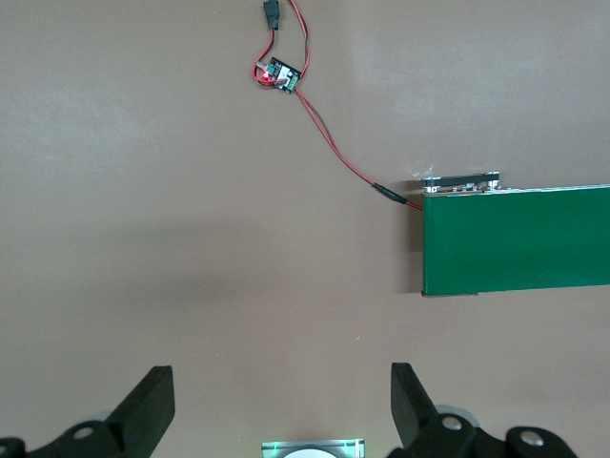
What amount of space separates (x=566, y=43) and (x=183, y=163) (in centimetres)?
60.2

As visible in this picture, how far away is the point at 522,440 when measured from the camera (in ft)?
0.31

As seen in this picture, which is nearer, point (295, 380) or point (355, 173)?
point (355, 173)

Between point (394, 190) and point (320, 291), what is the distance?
20.7cm

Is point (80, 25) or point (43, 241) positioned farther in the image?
point (43, 241)

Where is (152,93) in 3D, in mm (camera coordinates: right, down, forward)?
(-237, -214, 562)

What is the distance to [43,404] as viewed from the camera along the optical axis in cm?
68.8

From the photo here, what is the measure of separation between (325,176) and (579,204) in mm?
365

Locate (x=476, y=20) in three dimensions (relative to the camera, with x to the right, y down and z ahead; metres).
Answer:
(0.244, -0.308, 0.530)

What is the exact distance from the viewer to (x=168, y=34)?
54.2 cm

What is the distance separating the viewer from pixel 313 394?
0.68 metres

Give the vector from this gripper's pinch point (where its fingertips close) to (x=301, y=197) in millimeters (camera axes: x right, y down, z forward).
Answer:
(0, -120, 430)

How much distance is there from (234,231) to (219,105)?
0.651ft

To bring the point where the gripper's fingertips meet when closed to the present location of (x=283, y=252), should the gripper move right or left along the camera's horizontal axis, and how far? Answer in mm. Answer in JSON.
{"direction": "left", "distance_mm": 30}

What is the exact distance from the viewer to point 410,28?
1.754 feet

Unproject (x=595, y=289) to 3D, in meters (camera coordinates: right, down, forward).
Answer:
(0.487, 0.096, 0.620)

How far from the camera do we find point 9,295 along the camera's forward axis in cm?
64.0

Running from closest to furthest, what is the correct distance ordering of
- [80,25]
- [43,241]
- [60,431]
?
1. [80,25]
2. [43,241]
3. [60,431]

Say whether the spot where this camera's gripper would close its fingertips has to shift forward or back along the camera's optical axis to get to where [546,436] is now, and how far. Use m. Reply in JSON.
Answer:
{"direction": "back", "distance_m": 0.070}

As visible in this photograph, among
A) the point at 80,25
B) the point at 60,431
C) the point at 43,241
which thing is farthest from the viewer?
the point at 60,431

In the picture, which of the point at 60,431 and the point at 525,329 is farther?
the point at 60,431

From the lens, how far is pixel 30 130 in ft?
1.89

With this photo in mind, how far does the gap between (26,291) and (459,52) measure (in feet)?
2.66

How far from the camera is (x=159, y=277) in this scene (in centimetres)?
62.9

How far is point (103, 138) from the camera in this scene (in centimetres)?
57.9

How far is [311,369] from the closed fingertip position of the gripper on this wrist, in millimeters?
532

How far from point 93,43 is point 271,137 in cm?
29.7
